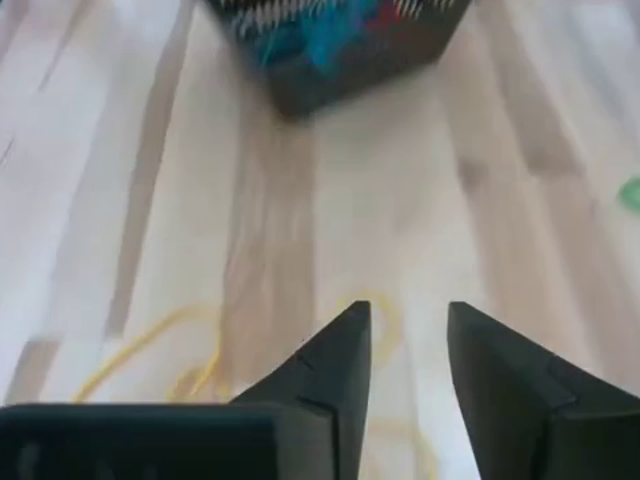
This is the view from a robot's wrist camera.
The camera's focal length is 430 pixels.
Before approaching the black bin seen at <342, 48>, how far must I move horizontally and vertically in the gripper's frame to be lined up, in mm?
Left: 27mm, up: 73mm.
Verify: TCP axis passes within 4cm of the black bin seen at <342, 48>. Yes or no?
No.
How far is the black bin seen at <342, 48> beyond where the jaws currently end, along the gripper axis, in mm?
About 175mm.
